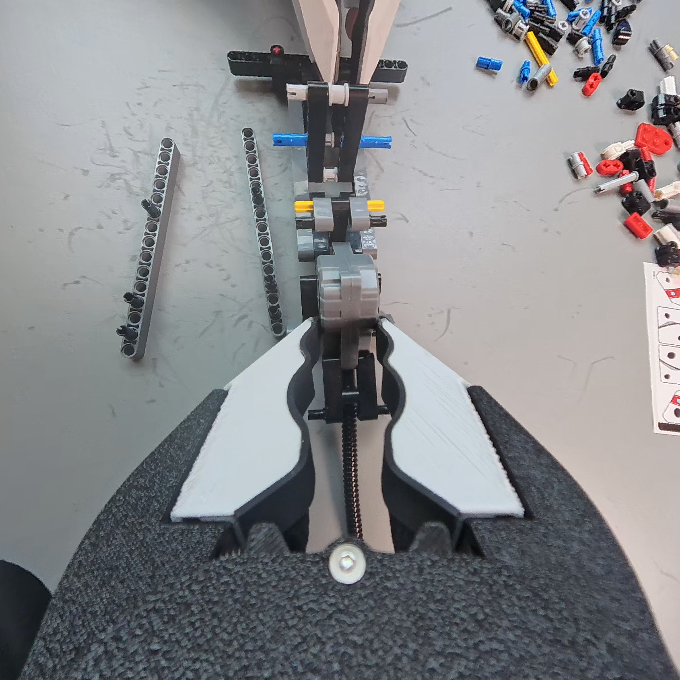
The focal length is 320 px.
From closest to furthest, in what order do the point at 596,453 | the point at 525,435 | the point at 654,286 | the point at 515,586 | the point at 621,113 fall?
the point at 515,586 < the point at 525,435 < the point at 596,453 < the point at 654,286 < the point at 621,113

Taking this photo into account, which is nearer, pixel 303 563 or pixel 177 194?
pixel 303 563

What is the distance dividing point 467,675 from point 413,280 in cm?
17.0

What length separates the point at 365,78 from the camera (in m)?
0.168

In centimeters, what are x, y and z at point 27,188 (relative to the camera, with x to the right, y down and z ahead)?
(-16.1, -7.8, 17.9)

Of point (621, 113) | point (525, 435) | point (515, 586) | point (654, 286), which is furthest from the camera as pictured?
point (621, 113)

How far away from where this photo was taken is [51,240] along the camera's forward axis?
0.573 ft

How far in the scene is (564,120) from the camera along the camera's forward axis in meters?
0.218

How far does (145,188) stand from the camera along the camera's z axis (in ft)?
0.606

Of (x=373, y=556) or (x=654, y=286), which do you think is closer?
(x=373, y=556)

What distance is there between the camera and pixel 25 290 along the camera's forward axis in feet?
0.554

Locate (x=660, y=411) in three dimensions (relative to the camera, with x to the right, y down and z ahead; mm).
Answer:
(192, 43, 184)

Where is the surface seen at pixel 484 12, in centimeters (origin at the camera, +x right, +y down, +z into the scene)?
(9.9, -22.1, 22.9)

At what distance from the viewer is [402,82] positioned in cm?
21.0

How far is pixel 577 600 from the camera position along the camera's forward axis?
0.048 m

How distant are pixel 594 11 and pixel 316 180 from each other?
0.825 feet

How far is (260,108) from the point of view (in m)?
0.200

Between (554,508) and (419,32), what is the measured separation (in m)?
0.283

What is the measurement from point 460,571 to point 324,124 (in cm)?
15.9

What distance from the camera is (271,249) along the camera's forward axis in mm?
176

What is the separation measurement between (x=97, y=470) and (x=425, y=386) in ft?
0.527

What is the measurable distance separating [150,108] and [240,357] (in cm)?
15.1
